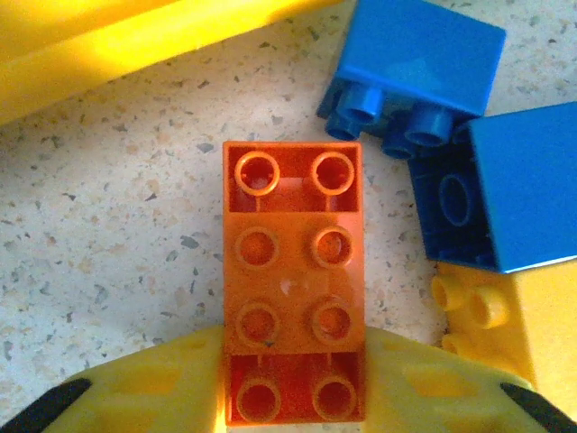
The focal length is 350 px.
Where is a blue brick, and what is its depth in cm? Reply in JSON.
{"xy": [496, 194], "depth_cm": 7.0}
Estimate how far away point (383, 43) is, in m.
0.07
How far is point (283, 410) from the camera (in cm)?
8.1
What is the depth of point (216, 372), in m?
0.07
